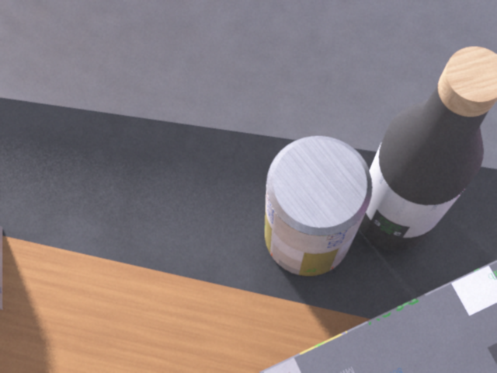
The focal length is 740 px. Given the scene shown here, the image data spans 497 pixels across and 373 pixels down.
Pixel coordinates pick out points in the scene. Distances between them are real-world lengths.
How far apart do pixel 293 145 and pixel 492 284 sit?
0.169 metres

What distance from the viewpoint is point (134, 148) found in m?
0.598

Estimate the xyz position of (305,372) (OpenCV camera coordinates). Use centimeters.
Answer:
(2.5, 8.2, 32.5)

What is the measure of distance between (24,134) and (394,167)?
12.49 inches

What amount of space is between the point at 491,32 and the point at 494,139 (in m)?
0.284

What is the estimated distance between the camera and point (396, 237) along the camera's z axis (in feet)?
1.748

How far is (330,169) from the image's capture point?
46.0 cm

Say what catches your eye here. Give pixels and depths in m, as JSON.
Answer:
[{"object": "can", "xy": [314, 203], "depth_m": 0.453}]

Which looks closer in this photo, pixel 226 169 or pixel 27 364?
pixel 27 364

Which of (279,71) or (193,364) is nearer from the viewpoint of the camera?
(193,364)

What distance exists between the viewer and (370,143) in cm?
114.5

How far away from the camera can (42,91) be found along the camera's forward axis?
115.9 centimetres

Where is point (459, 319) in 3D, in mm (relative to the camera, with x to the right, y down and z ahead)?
(95, 60, 332)

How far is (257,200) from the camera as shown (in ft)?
1.911

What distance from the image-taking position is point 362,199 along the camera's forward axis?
0.454 m

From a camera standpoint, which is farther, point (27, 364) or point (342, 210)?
point (27, 364)

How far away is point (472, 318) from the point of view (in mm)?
332
